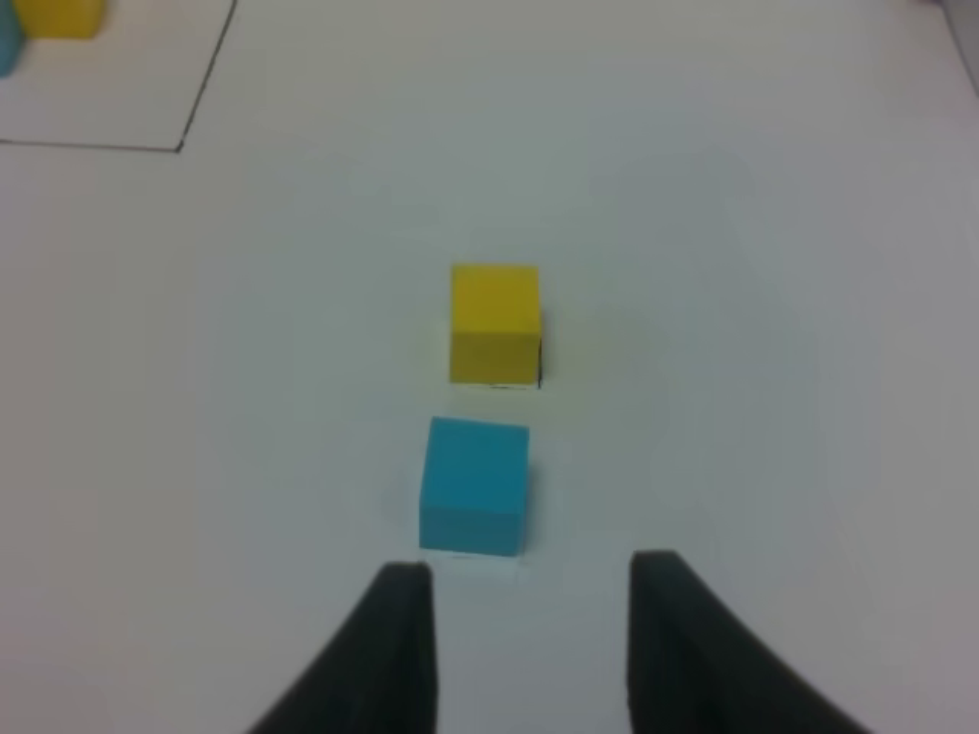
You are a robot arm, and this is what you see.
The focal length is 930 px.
What is the forward (approach-axis) distance from the jaw tips to the sky-blue block seen at [474, 485] in centimeters? Leave out the unit.

22.0

Which way, and how far, should the hand shift sideways to be centered on the sky-blue block seen at [474, 485] in centimeters? Leave out the unit. Positive means right.

-0.3

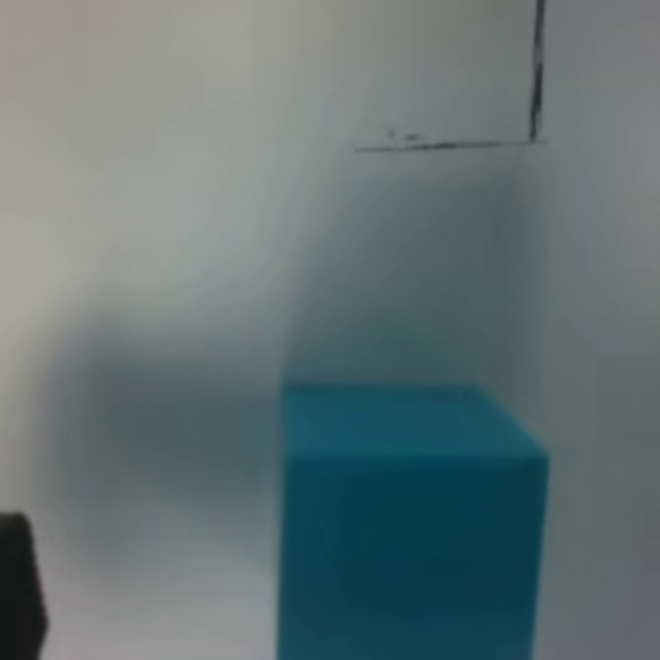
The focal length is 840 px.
What is the forward (approach-axis) distance from the jaw tips to the sky-blue block in centimeters? Leave out the unit.

0.6

Which way, and how far, should the hand shift sideways to be centered on the sky-blue block in centimeters? Leave out the unit. Positive means right.

+1.0

